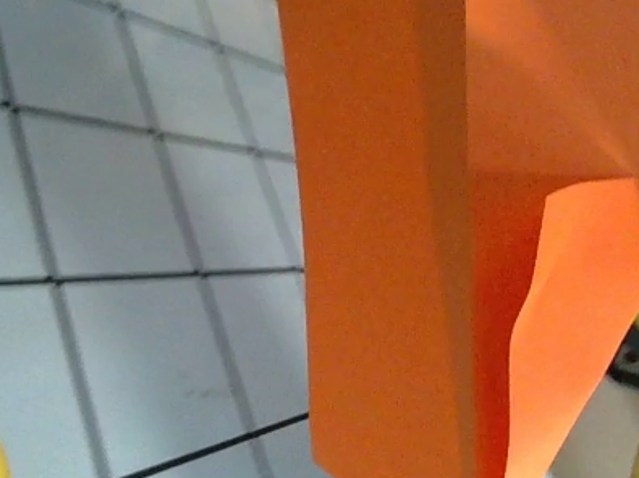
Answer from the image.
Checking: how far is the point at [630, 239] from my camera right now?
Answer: 0.173 metres
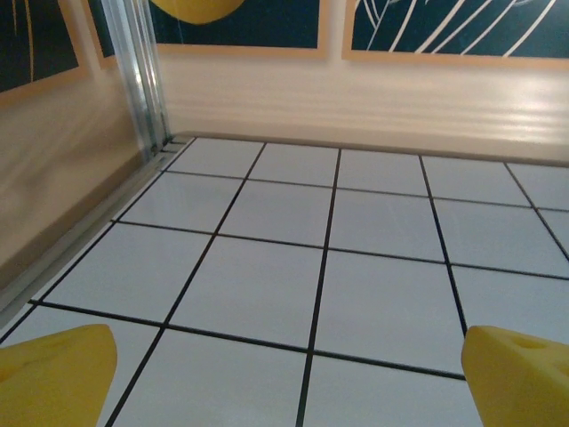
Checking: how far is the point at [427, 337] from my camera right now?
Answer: 0.230 metres
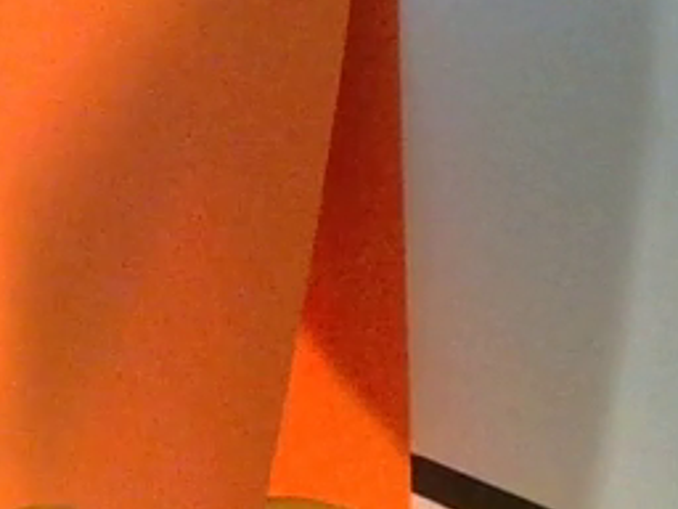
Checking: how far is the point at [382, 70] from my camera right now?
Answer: 0.088 metres
